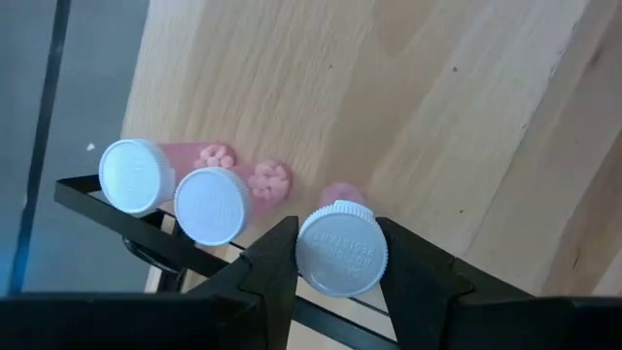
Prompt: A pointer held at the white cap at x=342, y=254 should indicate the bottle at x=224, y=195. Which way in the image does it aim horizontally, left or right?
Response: Left

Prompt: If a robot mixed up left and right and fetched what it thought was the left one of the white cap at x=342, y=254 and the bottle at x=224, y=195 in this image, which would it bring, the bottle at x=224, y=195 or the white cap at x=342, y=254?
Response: The white cap

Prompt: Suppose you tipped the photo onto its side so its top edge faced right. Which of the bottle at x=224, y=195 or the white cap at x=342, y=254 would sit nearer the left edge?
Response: The white cap

